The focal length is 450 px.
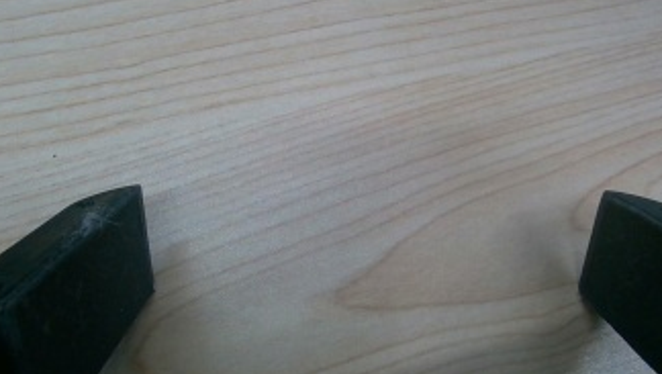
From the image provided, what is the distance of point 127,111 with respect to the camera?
0.384 feet

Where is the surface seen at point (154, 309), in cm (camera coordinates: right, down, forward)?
(-3.9, 2.7, 9.6)

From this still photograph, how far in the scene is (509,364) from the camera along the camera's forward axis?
0.092 m

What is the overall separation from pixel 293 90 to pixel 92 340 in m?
0.077

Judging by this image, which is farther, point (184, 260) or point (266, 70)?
point (266, 70)

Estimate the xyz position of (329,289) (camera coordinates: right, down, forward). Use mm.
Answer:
(0, 23, 98)

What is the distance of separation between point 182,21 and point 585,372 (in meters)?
0.135

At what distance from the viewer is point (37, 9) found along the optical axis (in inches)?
5.18

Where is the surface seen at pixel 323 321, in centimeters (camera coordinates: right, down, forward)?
(-0.2, 2.9, 9.5)

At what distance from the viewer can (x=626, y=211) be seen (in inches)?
2.90

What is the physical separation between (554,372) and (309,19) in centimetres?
11.0

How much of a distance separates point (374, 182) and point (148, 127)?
60 mm

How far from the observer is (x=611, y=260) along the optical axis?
0.256ft

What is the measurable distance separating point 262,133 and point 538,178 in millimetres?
70

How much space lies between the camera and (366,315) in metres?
0.096

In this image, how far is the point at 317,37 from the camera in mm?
128

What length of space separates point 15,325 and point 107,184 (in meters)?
0.059

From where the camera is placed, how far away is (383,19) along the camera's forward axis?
0.430 feet

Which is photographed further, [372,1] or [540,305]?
[372,1]

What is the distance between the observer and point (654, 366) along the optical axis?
70 mm

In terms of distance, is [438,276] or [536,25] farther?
[536,25]
